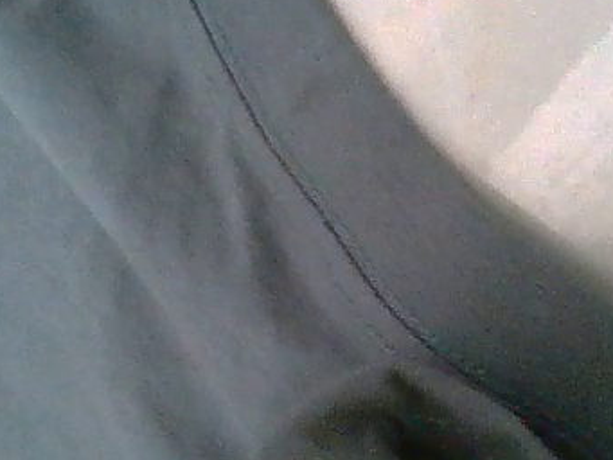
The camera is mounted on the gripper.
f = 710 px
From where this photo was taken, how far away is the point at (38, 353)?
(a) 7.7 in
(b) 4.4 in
(a) 7.7 in
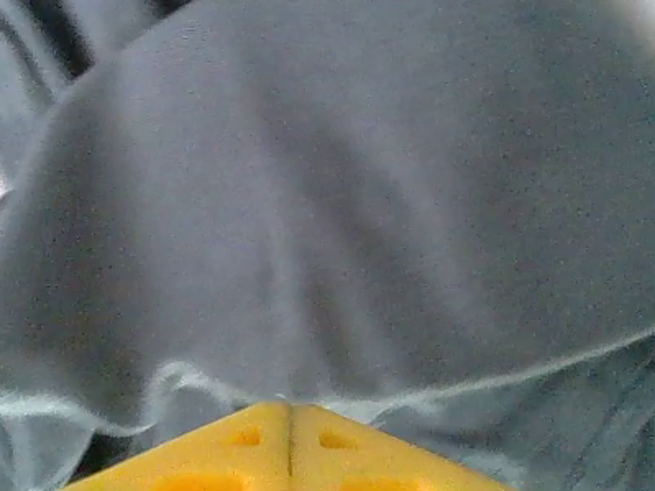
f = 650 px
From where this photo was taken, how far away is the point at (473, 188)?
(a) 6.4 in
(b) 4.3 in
(b) 4.3 in
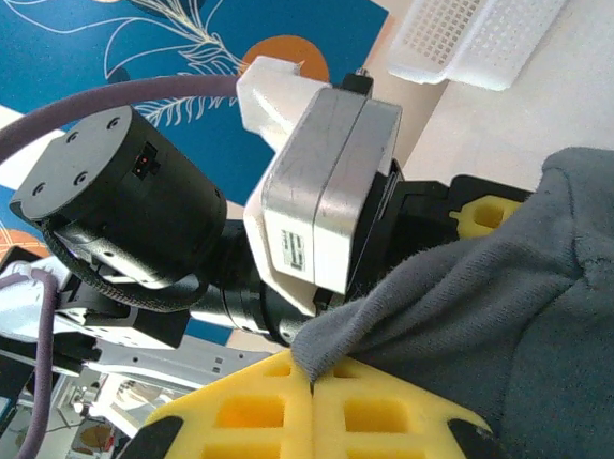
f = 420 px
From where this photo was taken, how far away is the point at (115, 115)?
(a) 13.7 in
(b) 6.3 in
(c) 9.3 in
(b) 6.3 in
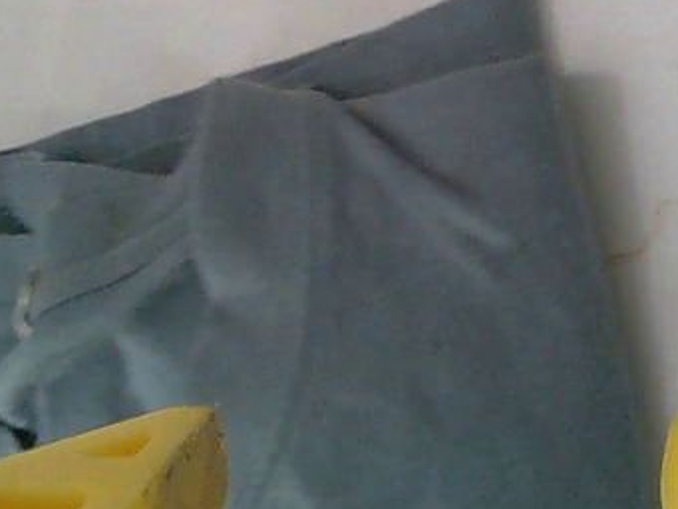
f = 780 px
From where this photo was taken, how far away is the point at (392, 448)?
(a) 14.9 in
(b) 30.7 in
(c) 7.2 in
(c) 7.2 in
